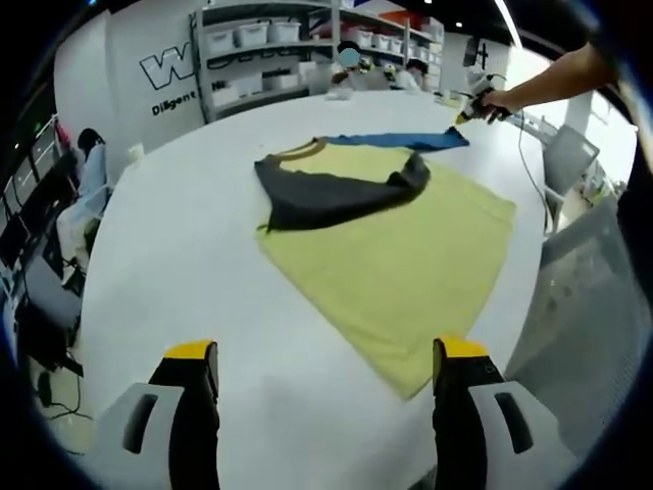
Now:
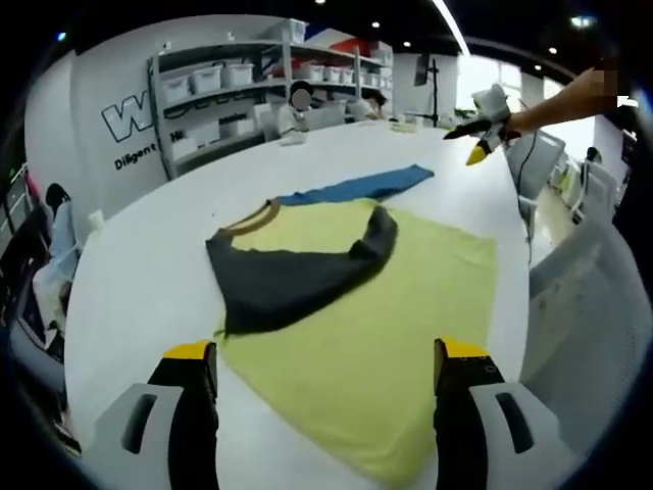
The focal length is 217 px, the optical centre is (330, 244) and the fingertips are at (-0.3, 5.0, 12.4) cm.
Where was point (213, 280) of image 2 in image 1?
[261, 189]
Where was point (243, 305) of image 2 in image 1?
[288, 207]
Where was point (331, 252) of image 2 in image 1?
[370, 180]
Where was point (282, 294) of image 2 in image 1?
[324, 202]
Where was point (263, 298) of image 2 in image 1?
[307, 204]
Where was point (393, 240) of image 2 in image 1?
[426, 182]
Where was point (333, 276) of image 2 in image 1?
[371, 194]
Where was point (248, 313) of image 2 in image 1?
[292, 213]
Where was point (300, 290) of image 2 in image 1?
[341, 201]
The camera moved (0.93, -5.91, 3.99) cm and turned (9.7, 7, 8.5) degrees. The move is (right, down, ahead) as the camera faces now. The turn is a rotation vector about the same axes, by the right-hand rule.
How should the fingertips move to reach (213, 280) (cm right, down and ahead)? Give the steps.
Match in image 1: (261, 189)
Lens distortion: too large to triangulate
Estimated depth ≈ 27.3 cm
Right of the camera ≈ -16.6 cm
Down from the camera ≈ 5.1 cm
From the fingertips = (right, down, depth) - fingertips = (-16.6, 5.1, 27.3) - (-0.3, 5.0, 12.4) = (-16.3, 0.1, 14.9) cm
Between the fingers? no
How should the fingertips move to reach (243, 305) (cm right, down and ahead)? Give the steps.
Match in image 1: (288, 207)
Lens distortion: too large to triangulate
Estimated depth ≈ 21.9 cm
Right of the camera ≈ -9.6 cm
Down from the camera ≈ 6.8 cm
From the fingertips = (right, down, depth) - fingertips = (-9.6, 6.8, 21.9) - (-0.3, 5.0, 12.4) = (-9.3, 1.8, 9.5) cm
Between the fingers? no
